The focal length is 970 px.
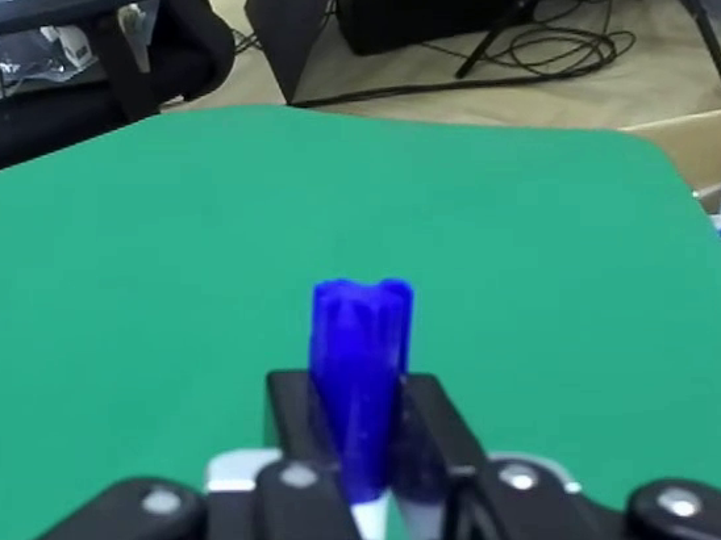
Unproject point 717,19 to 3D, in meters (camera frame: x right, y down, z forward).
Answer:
(0.909, -0.651, 2.780)

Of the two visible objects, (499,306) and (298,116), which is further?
(298,116)

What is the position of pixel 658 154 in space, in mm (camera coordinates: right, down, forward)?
(217, -85, 780)

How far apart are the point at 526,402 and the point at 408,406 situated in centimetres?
42.9

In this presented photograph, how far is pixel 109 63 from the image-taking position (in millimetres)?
1524

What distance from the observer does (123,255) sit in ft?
2.325

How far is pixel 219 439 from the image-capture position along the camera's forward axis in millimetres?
560

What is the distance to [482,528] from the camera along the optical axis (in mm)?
129

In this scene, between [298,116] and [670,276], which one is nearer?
[670,276]

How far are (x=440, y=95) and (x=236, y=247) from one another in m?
1.938

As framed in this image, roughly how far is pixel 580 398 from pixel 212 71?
4.121 ft

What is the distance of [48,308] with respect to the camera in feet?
2.172

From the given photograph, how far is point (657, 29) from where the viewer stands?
278.7cm

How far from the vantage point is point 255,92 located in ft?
8.405

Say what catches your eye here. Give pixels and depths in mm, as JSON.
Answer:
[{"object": "marker", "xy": [363, 340], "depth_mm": 160}]

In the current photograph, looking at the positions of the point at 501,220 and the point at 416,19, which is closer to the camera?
the point at 501,220

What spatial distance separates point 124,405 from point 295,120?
355mm

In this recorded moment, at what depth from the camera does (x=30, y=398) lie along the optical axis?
1.937 feet
